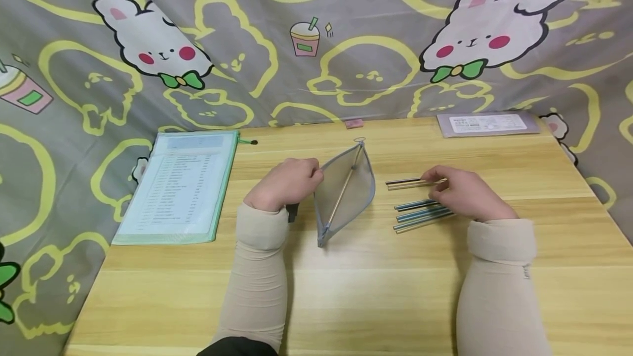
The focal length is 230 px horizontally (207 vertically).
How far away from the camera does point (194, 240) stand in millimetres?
485

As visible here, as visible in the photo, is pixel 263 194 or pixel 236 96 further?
pixel 236 96

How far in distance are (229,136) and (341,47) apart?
1.212 ft

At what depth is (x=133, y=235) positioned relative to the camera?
19.75 inches

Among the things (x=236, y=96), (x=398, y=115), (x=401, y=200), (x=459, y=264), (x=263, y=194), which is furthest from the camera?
(x=398, y=115)

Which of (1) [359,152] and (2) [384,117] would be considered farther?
(2) [384,117]

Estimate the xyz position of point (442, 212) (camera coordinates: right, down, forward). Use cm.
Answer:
(25.4, 7.7, 46.3)

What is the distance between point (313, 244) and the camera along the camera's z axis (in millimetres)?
462

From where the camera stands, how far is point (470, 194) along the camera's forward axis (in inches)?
13.59

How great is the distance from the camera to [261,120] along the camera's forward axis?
620mm

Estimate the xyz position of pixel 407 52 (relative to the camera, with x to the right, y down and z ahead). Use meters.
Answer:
(0.175, -0.268, 0.444)

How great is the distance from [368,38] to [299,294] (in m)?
0.53

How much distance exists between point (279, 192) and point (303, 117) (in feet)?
1.16

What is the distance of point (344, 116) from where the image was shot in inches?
23.77

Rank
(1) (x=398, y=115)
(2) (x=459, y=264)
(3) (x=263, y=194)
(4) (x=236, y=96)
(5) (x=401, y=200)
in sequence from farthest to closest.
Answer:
1. (1) (x=398, y=115)
2. (4) (x=236, y=96)
3. (5) (x=401, y=200)
4. (2) (x=459, y=264)
5. (3) (x=263, y=194)

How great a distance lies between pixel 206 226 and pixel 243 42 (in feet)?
1.35

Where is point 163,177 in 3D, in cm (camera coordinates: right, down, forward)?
(-38.3, -0.3, 57.8)

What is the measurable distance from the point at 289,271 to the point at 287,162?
0.24m

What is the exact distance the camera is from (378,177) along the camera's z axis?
519 mm

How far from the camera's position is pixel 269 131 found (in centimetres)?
63.8

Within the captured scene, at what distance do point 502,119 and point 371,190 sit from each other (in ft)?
1.43

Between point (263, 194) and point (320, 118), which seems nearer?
point (263, 194)

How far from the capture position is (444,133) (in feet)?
1.86
